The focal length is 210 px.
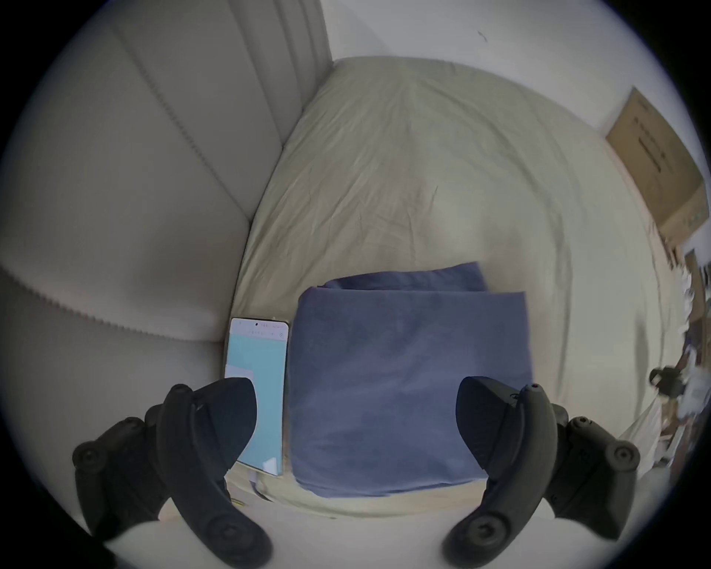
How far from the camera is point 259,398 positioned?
0.582 ft

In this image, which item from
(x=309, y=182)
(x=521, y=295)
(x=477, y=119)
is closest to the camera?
(x=521, y=295)

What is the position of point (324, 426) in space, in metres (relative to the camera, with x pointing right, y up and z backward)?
(-0.030, -0.131, -0.167)

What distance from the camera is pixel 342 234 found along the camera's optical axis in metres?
0.236

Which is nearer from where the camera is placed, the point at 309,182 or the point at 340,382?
the point at 340,382

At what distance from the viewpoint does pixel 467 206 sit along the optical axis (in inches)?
9.33

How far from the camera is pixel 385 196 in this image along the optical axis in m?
0.247

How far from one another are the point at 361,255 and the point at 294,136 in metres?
0.277

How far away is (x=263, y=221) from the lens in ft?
0.823

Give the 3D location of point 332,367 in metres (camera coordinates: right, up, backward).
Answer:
(-0.021, -0.075, -0.181)

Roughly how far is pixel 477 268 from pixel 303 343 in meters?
0.199

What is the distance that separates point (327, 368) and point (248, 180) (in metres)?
0.257

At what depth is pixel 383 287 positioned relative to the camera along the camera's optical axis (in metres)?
0.206

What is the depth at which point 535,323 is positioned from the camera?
0.189m

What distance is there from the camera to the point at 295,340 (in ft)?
0.631

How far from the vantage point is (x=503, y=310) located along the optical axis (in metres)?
0.186

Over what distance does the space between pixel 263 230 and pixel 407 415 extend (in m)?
0.264

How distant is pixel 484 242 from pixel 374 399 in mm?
214

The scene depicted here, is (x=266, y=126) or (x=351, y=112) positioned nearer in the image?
(x=266, y=126)

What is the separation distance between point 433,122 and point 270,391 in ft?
1.567

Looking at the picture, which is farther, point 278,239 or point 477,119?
point 477,119

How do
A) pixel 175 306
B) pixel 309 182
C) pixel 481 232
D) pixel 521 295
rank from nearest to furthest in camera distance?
pixel 175 306
pixel 521 295
pixel 481 232
pixel 309 182

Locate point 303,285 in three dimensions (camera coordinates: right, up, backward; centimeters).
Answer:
(-5.6, 0.0, -22.0)
